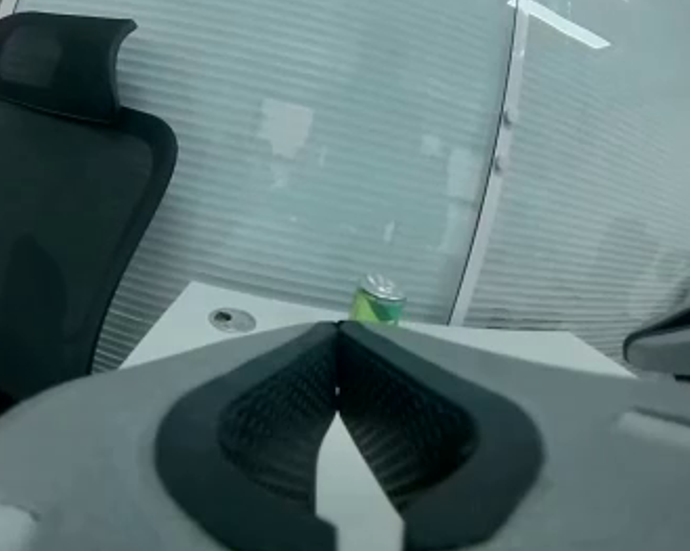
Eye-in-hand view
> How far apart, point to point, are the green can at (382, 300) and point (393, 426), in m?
0.307 metres.
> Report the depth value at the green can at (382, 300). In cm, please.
39.1 centimetres.
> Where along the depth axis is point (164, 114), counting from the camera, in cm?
46.1 centimetres.
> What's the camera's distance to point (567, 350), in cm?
58.8 centimetres.
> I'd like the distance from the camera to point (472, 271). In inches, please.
24.8 inches.
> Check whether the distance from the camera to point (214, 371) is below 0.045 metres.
No.
